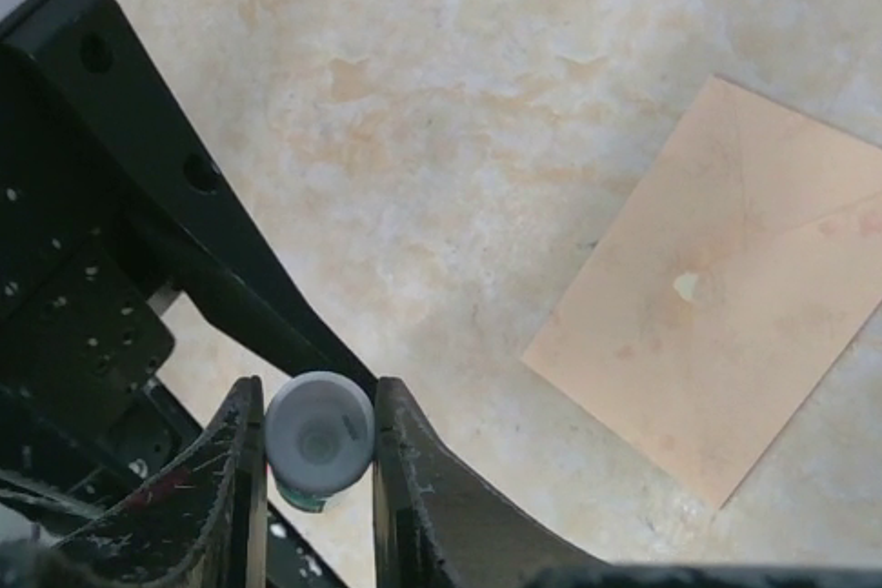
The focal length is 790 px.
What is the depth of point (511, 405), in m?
0.399
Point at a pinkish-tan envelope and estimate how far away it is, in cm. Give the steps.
Location: (775, 226)
Opposite edges: (615, 430), (841, 131)
Size in the image = sqrt((841 - 615)^2 + (430 - 131)^2) = 375 px
Real size: about 16.1 cm
Depth = focal length * real size / size in the image = 790 * 16.1 / 375 = 33.9 cm
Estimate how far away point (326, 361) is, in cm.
17.5
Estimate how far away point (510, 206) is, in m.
0.414
